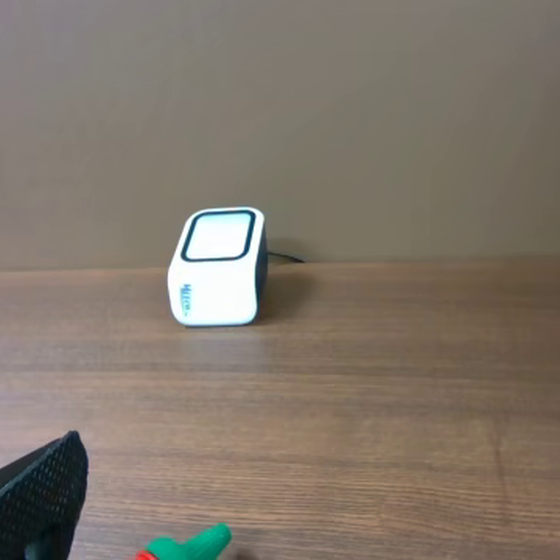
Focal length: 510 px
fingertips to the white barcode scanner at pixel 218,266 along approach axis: 38.6 centimetres
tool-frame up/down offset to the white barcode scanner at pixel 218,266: 12.6 centimetres down
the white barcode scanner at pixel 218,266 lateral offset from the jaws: 11.3 centimetres to the left
